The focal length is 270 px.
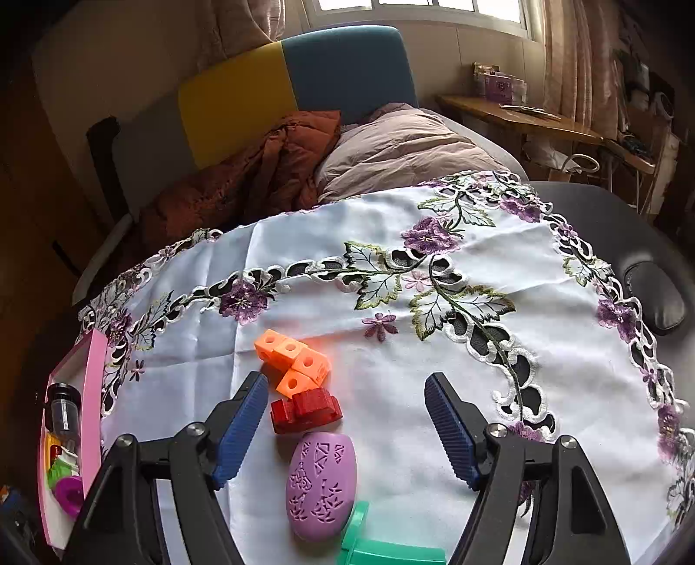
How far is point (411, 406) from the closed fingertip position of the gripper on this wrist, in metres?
0.071

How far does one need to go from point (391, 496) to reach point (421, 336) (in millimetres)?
123

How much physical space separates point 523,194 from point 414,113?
1.380ft

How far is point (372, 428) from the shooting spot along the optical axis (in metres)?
0.168

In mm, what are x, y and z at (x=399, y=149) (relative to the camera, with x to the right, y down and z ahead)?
(99, -286, 429)

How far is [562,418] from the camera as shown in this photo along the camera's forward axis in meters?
0.133

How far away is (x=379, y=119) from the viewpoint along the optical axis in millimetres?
575

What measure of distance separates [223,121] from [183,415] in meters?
0.835

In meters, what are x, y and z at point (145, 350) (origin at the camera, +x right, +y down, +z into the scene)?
(-0.231, 0.054, 0.242)

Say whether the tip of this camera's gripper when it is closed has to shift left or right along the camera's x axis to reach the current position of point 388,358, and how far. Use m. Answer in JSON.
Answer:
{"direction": "right", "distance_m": 0.031}

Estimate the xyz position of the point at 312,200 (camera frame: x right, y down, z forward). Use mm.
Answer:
(-66, -209, 508)

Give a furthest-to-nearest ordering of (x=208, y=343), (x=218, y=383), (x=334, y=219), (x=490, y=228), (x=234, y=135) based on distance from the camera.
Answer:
1. (x=234, y=135)
2. (x=334, y=219)
3. (x=490, y=228)
4. (x=208, y=343)
5. (x=218, y=383)

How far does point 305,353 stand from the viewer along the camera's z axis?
193mm

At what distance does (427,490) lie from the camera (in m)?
0.132

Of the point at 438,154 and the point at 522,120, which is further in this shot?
the point at 522,120

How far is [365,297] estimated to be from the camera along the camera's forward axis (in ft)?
0.789

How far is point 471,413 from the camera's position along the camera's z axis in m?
0.082

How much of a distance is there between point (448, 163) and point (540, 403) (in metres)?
0.400

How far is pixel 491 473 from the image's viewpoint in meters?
0.055

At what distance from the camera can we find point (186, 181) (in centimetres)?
64.9

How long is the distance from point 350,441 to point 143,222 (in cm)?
81.0

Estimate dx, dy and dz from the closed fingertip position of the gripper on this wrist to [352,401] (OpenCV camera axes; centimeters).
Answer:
(0.4, 3.4, 5.4)

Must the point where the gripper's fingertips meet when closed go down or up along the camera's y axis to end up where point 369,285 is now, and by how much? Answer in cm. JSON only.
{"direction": "up", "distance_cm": 5.4}

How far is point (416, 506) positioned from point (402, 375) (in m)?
0.096

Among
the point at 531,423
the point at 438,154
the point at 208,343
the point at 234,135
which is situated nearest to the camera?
the point at 531,423

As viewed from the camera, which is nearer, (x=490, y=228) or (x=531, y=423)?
(x=531, y=423)

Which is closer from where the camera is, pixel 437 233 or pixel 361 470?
pixel 361 470
